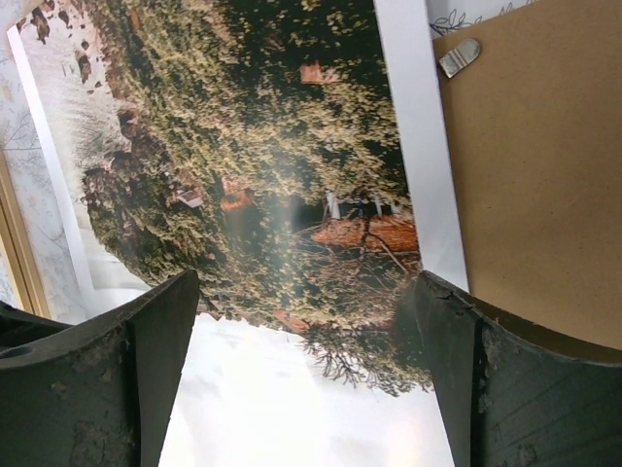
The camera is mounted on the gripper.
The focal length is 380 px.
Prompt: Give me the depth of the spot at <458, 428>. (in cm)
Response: I'd say 10.7 cm.

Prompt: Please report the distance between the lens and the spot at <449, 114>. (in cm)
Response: It's 14.4 cm away.

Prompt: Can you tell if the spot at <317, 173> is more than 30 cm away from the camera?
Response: no

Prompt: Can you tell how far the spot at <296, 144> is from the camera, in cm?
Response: Approximately 18.1 cm.

